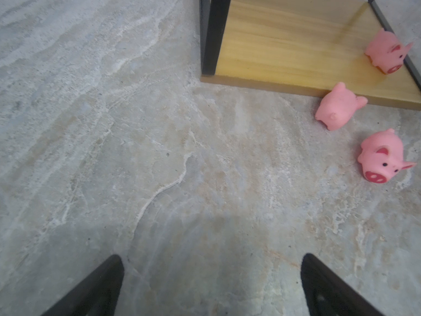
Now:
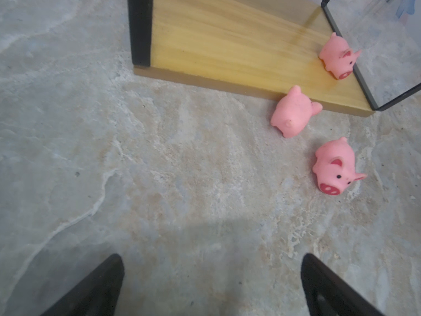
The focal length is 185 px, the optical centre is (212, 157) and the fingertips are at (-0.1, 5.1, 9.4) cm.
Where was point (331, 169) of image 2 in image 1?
[377, 158]
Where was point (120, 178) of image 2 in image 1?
[195, 159]
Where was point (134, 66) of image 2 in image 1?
[202, 75]
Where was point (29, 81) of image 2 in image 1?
[133, 90]
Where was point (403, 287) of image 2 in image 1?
out of view
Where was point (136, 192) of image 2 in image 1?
[206, 169]
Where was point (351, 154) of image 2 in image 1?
[400, 144]
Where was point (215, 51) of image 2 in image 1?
[264, 57]
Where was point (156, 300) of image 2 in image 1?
[225, 248]
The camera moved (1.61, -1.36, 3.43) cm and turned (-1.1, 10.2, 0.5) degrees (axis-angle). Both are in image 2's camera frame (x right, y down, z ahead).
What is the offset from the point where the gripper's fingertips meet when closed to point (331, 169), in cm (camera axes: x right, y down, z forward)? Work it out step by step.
In image 1: (377, 158)
Lens distortion: small
Corrected for the turn = (377, 158) rotated by (1.1, -10.2, -0.5) degrees = (326, 153)
Disparity in y = 153 - 169 = -16 px
Pixels from centre = 153 - 157 = -4 px
Depth = (focal length · move down - pixels from centre · move ahead) / disparity = (185 · (-1.36) - (-4) · 3.43) / (-16) = (-251.6 - (-13.72)) / (-16) = -237.88 / (-16) = 14.9 cm
Right of the camera = (x - centre x) · depth / focal length = (331 - 212) · 14.9 / 185 = 9.6 cm
Down from the camera = (y - centre y) · depth / focal length = (169 - 157) · 14.9 / 185 = 1.0 cm
Offset = (right, down, depth) - fingertips = (9.6, 1.0, 14.9) - (-0.1, 5.1, 9.4) = (9.7, -4.1, 5.5) cm
Is that point where the fingertips would close? no
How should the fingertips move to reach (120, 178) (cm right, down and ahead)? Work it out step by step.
In image 1: (195, 159)
Lens distortion: small
Corrected for the turn = (195, 159) rotated by (1.1, -10.2, -0.5) degrees = (161, 156)
Disparity in x = 161 - 120 = 41 px
Pixels from centre = 161 - 212 = -51 px
Depth = (focal length · move right - pixels from centre · move ahead) / disparity = (185 · 1.61 - (-51) · 3.43) / 41 = (297.85 - (-174.93)) / 41 = 472.78 / 41 = 11.5 cm
Right of the camera = (x - centre x) · depth / focal length = (120 - 212) · 11.5 / 185 = -5.7 cm
Down from the camera = (y - centre y) · depth / focal length = (178 - 157) · 11.5 / 185 = 1.3 cm
Offset = (right, down, depth) - fingertips = (-5.7, 1.3, 11.5) - (-0.1, 5.1, 9.4) = (-5.6, -3.8, 2.1) cm
Is that point where the fingertips would close? no
